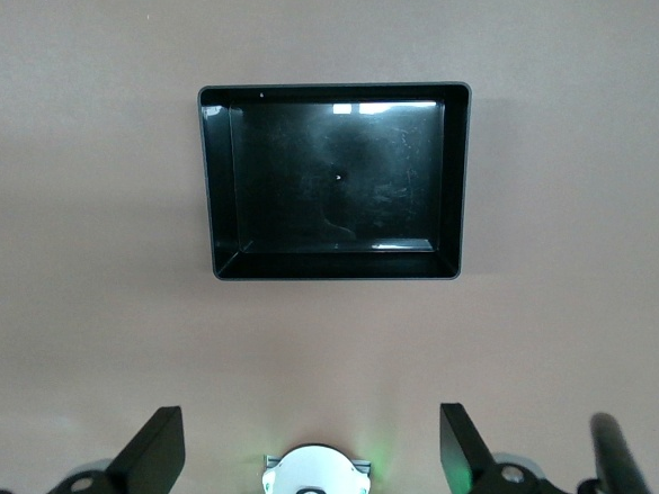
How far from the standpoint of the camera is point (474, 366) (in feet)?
2.30

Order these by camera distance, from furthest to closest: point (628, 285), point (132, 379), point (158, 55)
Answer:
point (132, 379) > point (628, 285) > point (158, 55)

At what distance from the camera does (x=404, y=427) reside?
74.0cm

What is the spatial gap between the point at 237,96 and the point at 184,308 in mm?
347

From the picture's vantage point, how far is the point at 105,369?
0.75 meters

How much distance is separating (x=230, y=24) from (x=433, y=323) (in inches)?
20.74

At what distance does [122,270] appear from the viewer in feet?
2.29

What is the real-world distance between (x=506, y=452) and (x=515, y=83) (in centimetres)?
60.4

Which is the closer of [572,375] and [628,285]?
[628,285]

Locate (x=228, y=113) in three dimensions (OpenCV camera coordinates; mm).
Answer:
(-143, -189, 620)

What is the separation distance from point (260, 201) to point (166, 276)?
7.76 inches

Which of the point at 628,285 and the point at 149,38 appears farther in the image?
the point at 628,285

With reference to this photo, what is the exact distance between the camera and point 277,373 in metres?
0.73

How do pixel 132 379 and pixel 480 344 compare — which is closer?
pixel 480 344

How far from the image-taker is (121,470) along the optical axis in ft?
0.38

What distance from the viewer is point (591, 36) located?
566mm

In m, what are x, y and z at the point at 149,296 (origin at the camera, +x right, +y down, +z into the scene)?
(-0.290, 0.080, 0.706)

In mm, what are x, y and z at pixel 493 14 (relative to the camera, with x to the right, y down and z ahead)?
(217, -307, 567)

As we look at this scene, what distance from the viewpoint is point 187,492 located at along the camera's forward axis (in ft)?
2.65

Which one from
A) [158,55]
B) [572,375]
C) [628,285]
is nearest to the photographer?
[158,55]

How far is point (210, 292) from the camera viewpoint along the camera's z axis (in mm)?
698

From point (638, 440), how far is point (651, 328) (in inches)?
8.29

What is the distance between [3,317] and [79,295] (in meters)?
0.14
